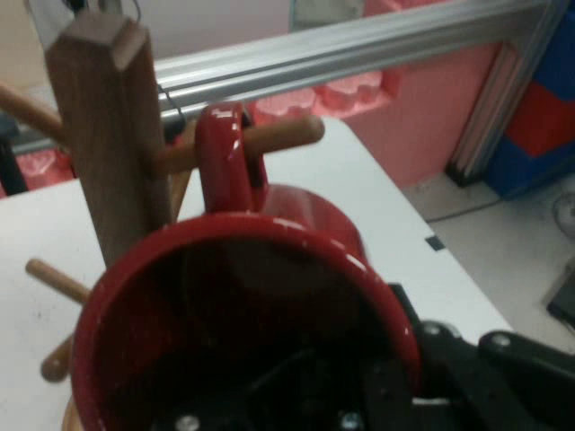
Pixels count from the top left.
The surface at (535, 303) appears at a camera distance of 118.3 centimeters.
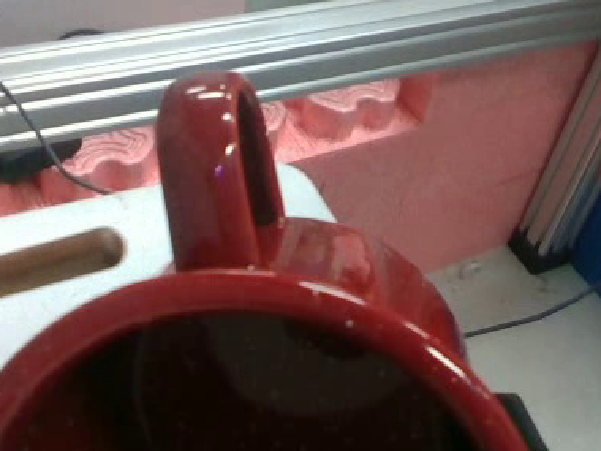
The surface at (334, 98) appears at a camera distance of 109.5 centimeters.
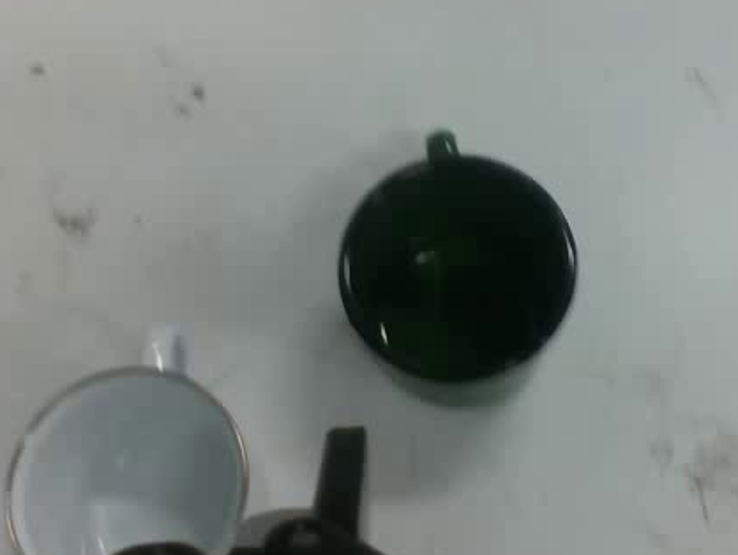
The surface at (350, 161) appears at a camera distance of 50.7 centimeters.
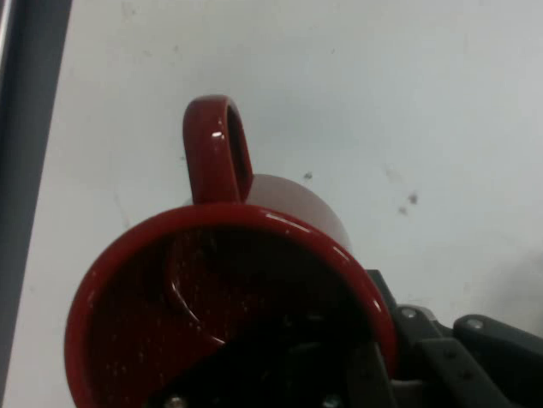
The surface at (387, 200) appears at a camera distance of 38.8 centimeters.
